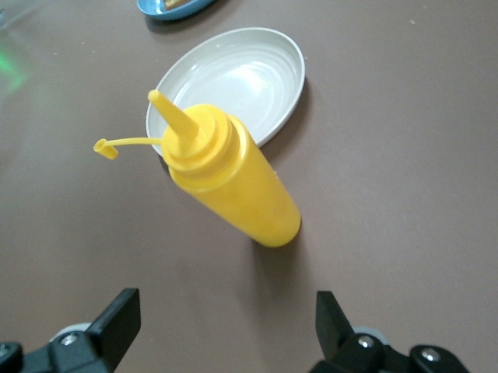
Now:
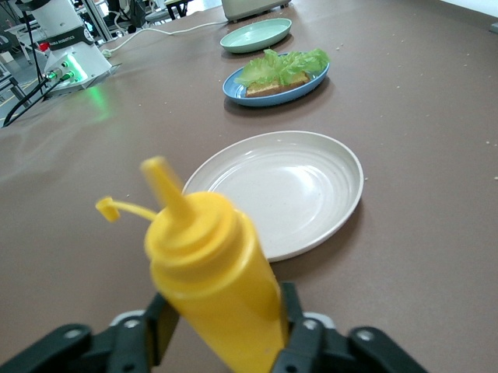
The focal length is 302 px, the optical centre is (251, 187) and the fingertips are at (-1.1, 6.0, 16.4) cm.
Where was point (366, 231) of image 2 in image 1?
[316, 103]
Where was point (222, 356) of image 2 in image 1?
[245, 229]
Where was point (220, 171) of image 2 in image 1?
[173, 94]
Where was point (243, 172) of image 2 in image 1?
[194, 89]
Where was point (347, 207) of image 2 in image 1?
[296, 88]
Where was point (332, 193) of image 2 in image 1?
[280, 81]
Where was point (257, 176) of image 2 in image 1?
[209, 88]
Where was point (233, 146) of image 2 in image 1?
[177, 65]
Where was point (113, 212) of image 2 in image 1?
[112, 150]
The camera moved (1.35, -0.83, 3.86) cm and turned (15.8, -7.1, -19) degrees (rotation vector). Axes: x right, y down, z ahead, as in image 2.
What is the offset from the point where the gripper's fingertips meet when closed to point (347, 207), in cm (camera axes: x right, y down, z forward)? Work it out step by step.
In image 1: (296, 88)
Lens distortion: small
With the camera's turn undone = (296, 88) rotated by (-15.8, 7.1, 19) degrees = (348, 197)
Shift in y = 197 - 207 = -10 px
Pixels from centre = 197 - 187 = 10 px
Depth = (focal length × move down - pixels from centre × move ahead) / shift = (302 × (-0.83) - 10 × 3.86) / (-10) = (-250.66 - 38.6) / (-10) = -289.26 / (-10) = 28.9 cm
Right of the camera = (x - centre x) × depth / focal length = (347 - 251) × 28.9 / 302 = 9.2 cm
Down from the camera = (y - centre y) × depth / focal length = (207 - 187) × 28.9 / 302 = 1.9 cm
From the fingertips = (right, down, depth) - fingertips = (9.2, 1.9, 28.9) - (-1.1, 6.0, 16.4) = (10.3, -4.1, 12.5) cm
If I closed now, would that point be between the fingertips? no
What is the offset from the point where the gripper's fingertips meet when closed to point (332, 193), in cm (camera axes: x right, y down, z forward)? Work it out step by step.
In image 1: (280, 81)
Lens distortion: small
With the camera's turn undone = (280, 81) rotated by (-15.8, 7.1, 19) degrees = (334, 186)
Shift in y = 186 - 193 = -7 px, too small to triangulate
Depth by eye ≈ 31.1 cm
Right of the camera = (x - centre x) × depth / focal length = (332 - 251) × 31.1 / 302 = 8.3 cm
Down from the camera = (y - centre y) × depth / focal length = (193 - 187) × 31.1 / 302 = 0.6 cm
From the fingertips = (right, down, depth) - fingertips = (8.3, 0.6, 31.1) - (-1.1, 6.0, 16.4) = (9.4, -5.4, 14.7) cm
If I closed now, would that point be between the fingertips? no
